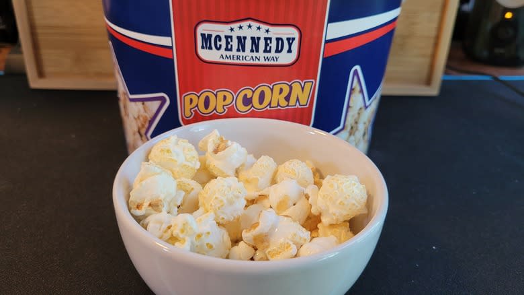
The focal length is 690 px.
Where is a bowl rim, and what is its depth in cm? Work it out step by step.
Position in the image: (239, 263)
Edges: (116, 217), (386, 213)
Apparent span = √((386 - 116)² + (217 - 213)²) = 270 px
Physical span ≈ 12.3 cm
Distance = focal length × physical span / apparent span = 690 × 12.3 / 270 = 31.4 cm
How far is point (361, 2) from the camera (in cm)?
40.6
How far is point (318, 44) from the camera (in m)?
0.42
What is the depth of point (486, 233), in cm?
44.9
